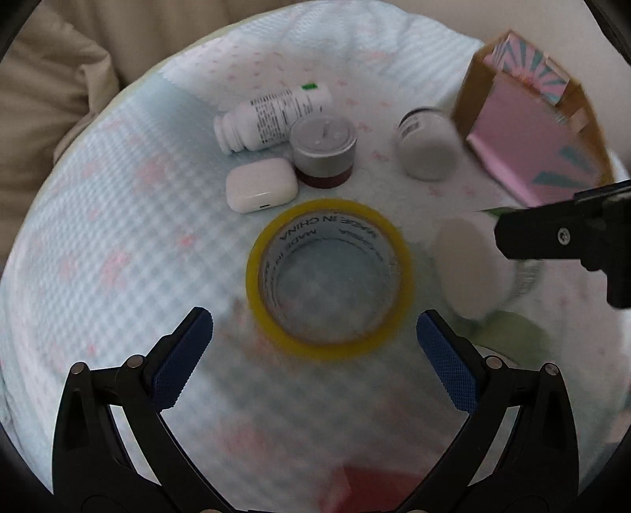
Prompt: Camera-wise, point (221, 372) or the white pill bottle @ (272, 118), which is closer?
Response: point (221, 372)

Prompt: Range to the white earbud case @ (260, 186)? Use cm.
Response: about 18.0 cm

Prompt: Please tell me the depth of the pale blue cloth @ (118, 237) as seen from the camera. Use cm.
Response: about 18.4 cm

